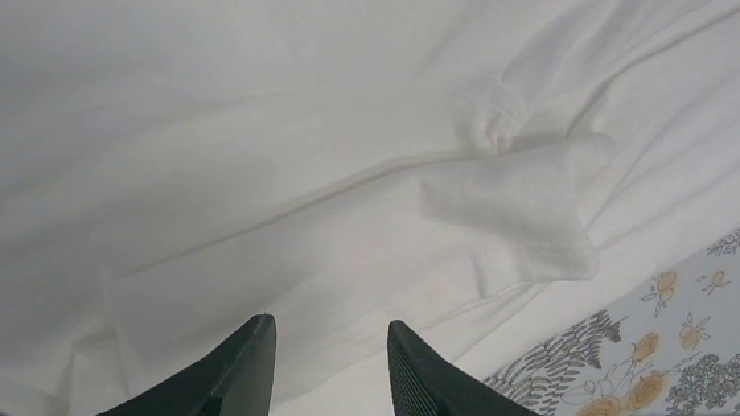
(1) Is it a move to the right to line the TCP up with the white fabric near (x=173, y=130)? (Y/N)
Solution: N.
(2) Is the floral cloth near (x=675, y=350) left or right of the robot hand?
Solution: Right.
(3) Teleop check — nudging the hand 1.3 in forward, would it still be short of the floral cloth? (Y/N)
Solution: Y.
